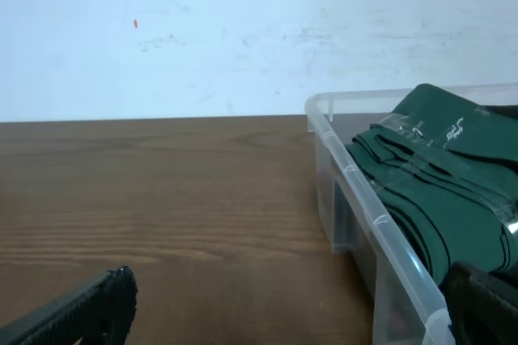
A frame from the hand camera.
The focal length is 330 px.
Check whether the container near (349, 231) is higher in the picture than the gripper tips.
Yep.

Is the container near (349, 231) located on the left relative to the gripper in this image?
Nope

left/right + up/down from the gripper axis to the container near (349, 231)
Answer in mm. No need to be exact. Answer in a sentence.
To line the gripper up with the container near (349, 231) in its own frame, it should move 62 millimeters to the right and 119 millimeters down.

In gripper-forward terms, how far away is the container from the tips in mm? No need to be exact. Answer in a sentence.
The container lies ahead of the gripper tips, along the gripper axis, by 179 millimeters.

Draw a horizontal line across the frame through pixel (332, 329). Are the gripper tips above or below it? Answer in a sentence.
In the frame, the gripper tips are above pixel (332, 329).

